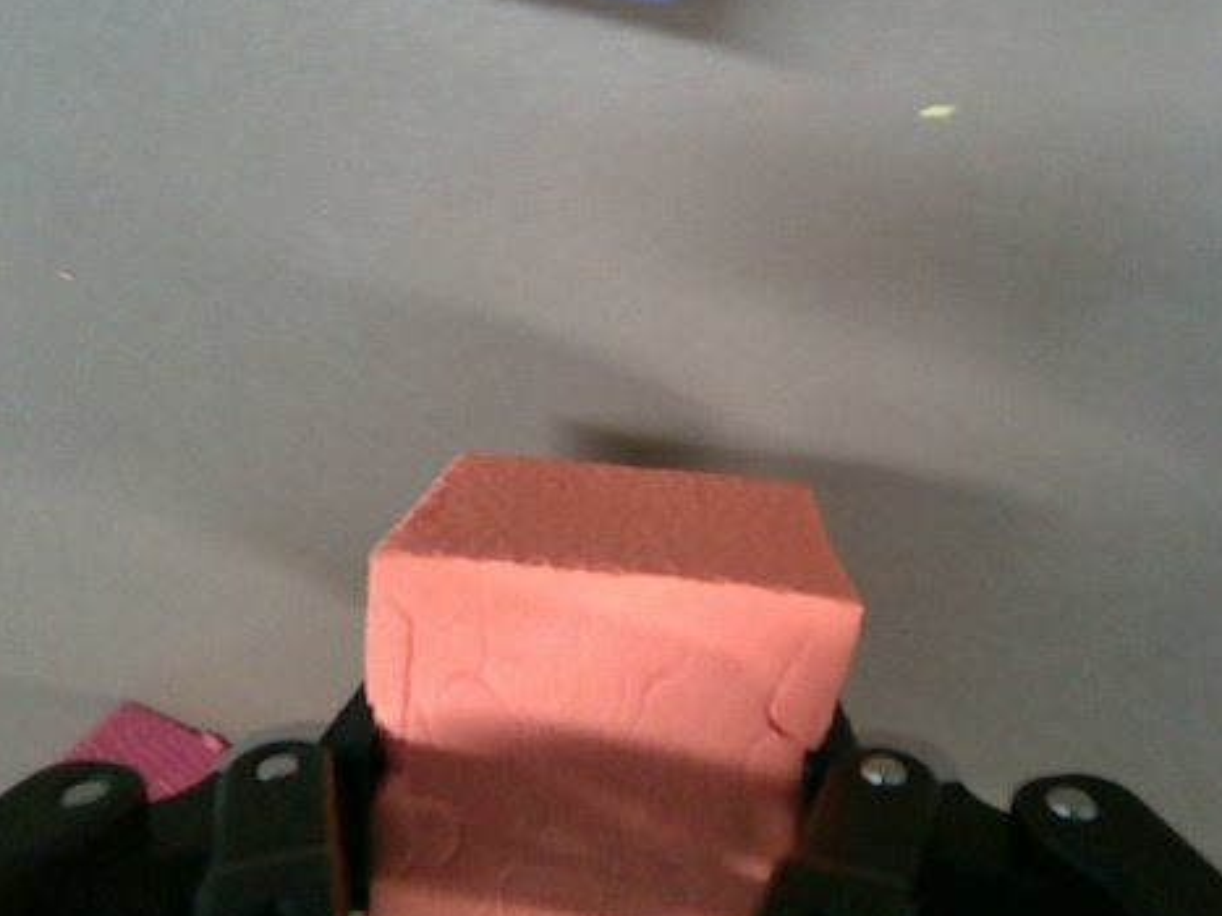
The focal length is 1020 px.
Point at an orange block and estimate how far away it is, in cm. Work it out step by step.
Pixel: (613, 647)
Edges: (370, 700), (830, 715)
Apparent size = √((830 - 370)² + (715 - 700)²) = 460 px
Actual size ≈ 5.6 cm
Distance from the camera = focal length × actual size / apparent size = 1020 × 5.6 / 460 = 12.4 cm
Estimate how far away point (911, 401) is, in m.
0.195
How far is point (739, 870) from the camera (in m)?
0.129
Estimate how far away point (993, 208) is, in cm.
18.3
